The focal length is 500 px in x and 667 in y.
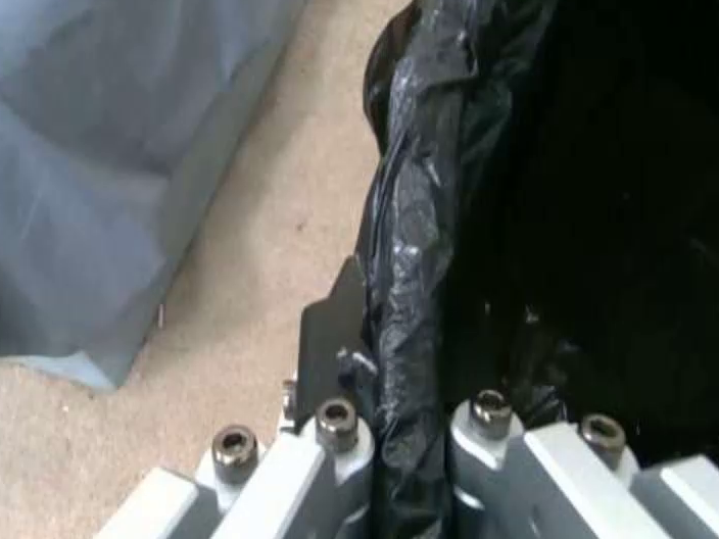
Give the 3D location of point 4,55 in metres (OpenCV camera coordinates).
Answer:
(-0.236, -0.108, 0.317)

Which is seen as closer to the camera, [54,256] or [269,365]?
[54,256]

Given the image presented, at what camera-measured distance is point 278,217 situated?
589 mm

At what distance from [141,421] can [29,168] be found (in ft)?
0.774

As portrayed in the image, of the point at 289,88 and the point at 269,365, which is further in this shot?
the point at 289,88

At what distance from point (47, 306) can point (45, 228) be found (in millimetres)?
55

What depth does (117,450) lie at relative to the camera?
0.477m

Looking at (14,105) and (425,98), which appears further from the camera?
(14,105)

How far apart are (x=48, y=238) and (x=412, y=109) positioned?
0.335 m

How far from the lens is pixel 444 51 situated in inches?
4.44

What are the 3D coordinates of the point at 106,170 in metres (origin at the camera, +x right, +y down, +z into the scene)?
(-0.199, -0.059, 0.382)

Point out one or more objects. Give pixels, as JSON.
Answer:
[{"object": "folded black bag", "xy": [411, 264]}]

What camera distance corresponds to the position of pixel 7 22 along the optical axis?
326 millimetres

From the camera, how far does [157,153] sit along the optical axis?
0.453 meters

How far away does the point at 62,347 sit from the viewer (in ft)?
1.307

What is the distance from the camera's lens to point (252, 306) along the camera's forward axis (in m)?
0.533

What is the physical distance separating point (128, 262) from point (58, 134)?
84 millimetres

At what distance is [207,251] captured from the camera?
1.936 feet
